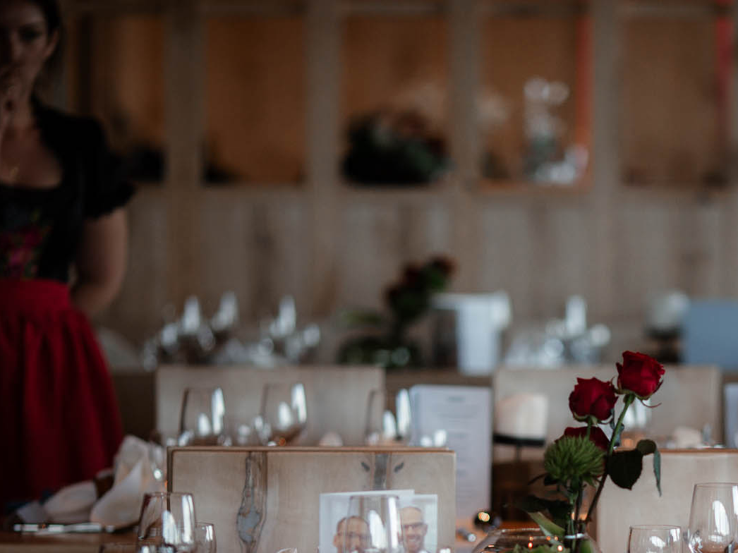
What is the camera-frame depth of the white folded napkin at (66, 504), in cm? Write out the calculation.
Opposite edges: (43, 502), (95, 502)
Real size parallel to the image plane ~ 8.4 cm
Apparent size = 95 - 43 = 52 px
Focal length ~ 3360 px
Depth = focal length * real size / apparent size = 3360 * 8.4 / 52 = 542.8 cm
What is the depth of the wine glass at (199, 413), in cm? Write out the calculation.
Opposite edges: (203, 388), (203, 445)
Real size parallel to the image plane ~ 9.8 cm
Apparent size = 445 - 388 = 57 px
Depth = focal length * real size / apparent size = 3360 * 9.8 / 57 = 577.7 cm
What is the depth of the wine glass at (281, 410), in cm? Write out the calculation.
Opposite edges: (283, 383), (283, 445)
Real size parallel to the image plane ~ 10.8 cm
Apparent size = 445 - 383 = 62 px
Depth = focal length * real size / apparent size = 3360 * 10.8 / 62 = 585.3 cm
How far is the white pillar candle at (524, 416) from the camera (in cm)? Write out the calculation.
Opposite edges: (494, 416), (548, 416)
Real size parallel to the image plane ~ 9.1 cm
Apparent size = 548 - 494 = 54 px
Depth = focal length * real size / apparent size = 3360 * 9.1 / 54 = 566.2 cm
